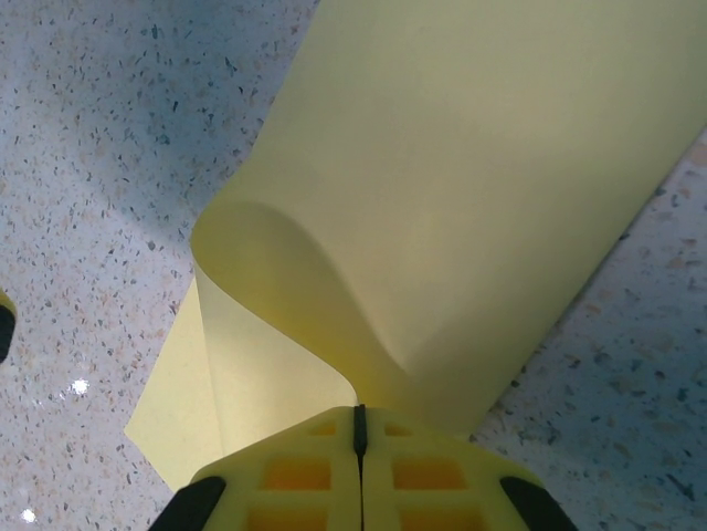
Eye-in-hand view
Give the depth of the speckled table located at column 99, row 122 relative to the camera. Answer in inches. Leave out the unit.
6.5
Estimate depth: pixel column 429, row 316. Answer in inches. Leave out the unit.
4.1
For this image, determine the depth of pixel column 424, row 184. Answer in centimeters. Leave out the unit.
10.5
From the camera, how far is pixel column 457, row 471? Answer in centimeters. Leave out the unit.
6.6
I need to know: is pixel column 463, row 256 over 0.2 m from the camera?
no
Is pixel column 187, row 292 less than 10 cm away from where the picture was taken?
no
